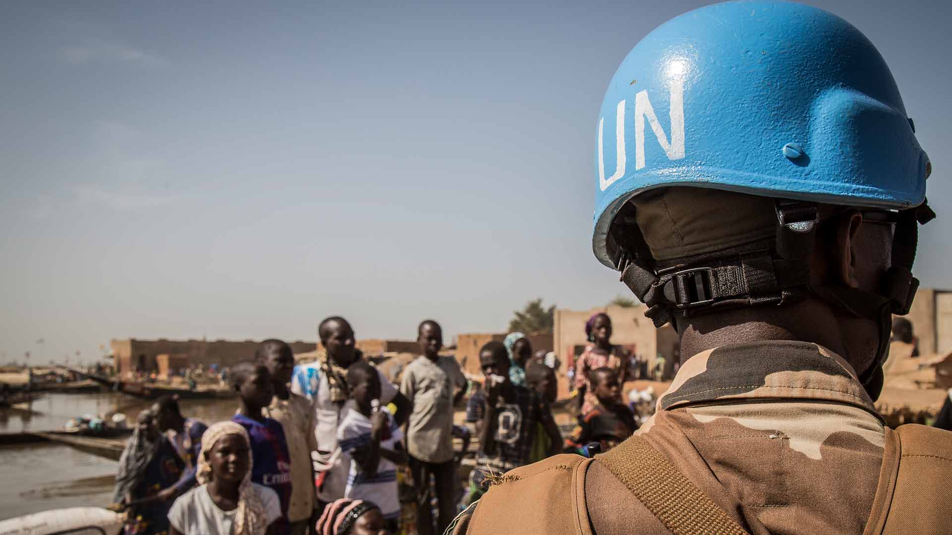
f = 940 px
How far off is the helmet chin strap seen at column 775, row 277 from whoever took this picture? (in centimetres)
Around 80.4 cm.
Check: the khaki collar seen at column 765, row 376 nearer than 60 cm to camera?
Nope.
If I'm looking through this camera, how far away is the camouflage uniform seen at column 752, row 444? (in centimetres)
Maybe 76.2 cm.
